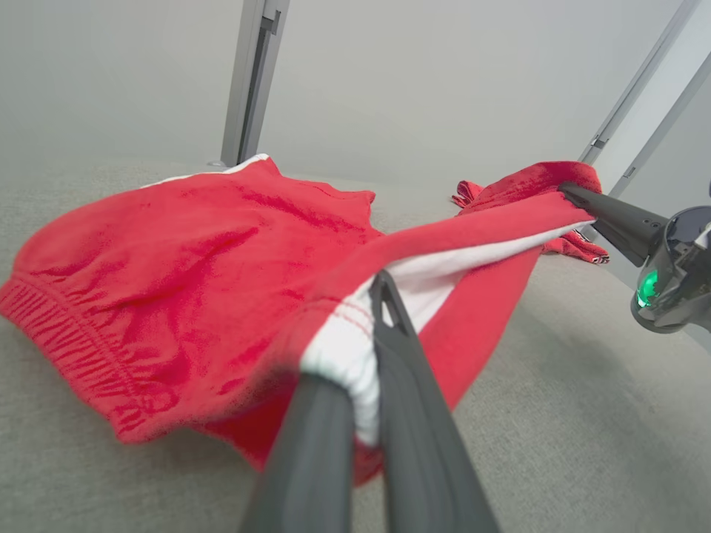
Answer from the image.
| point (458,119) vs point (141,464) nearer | point (141,464) |
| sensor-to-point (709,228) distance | 18.1 cm |
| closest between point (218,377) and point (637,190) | point (218,377) |
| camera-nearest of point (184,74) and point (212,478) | point (212,478) |
